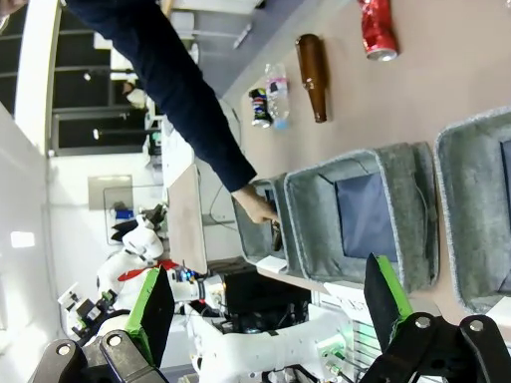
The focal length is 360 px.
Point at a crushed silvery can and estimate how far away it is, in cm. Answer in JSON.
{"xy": [257, 108], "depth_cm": 100.6}
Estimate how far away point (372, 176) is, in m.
0.626
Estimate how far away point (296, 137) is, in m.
0.890
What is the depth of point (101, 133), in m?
5.500
